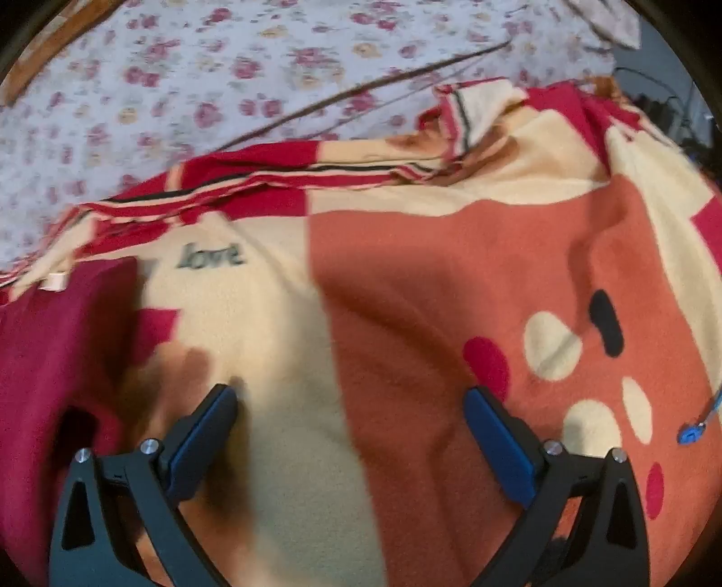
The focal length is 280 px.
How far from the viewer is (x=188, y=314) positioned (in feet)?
0.45

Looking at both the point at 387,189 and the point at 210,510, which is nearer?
the point at 210,510

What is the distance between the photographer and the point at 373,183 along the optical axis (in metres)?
0.22

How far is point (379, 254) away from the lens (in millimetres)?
154

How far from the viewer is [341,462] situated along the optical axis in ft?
0.28

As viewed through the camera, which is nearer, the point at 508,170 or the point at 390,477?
the point at 390,477

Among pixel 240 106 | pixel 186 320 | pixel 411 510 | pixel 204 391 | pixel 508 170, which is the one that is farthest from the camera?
pixel 240 106

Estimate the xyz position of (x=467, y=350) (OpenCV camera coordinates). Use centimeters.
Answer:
(5.4, 1.9, 11.6)

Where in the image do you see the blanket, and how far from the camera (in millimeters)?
(451, 280), 138 millimeters

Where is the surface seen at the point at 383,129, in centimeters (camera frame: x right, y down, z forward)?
(3.3, -17.1, 22.3)

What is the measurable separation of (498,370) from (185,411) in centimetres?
14.0

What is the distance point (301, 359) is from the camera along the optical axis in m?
0.11

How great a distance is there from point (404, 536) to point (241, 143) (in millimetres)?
295

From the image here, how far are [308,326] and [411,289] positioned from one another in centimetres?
5.3

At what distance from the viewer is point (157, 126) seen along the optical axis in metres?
0.18

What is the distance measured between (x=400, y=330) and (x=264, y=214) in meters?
0.14

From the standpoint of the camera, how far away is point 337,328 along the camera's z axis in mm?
121

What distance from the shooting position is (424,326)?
119mm
